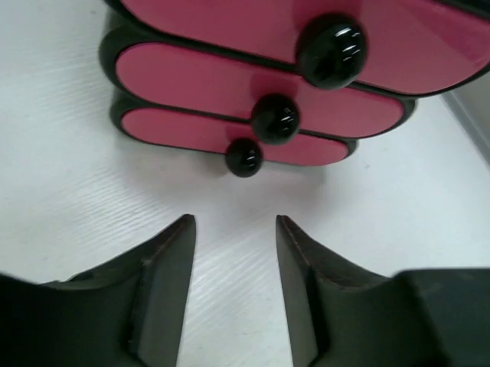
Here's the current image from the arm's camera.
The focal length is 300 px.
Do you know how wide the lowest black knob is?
0.028 metres.
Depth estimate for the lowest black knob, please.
0.217 metres.
